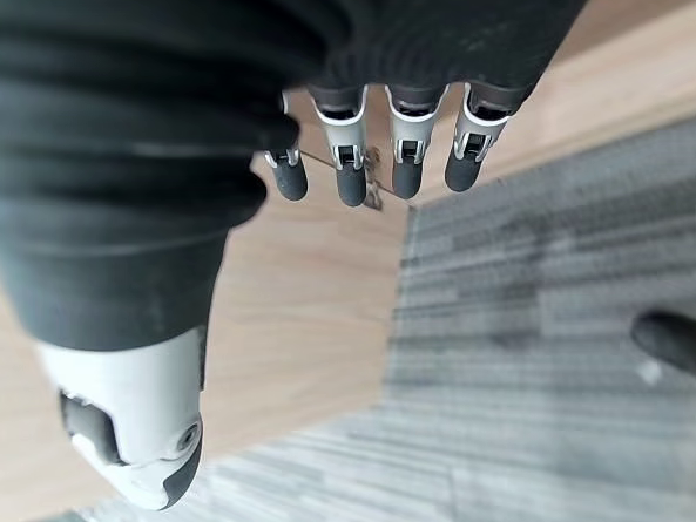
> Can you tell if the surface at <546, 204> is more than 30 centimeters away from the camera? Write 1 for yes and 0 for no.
1
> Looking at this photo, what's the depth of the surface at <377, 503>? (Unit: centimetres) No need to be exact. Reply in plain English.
Around 77 centimeters.
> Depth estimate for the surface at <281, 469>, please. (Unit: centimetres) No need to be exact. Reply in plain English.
It's 97 centimeters away.
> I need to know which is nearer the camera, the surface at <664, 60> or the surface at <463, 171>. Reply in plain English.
The surface at <463, 171> is closest.
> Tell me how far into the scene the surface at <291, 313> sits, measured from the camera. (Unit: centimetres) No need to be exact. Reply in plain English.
54 centimeters from the camera.
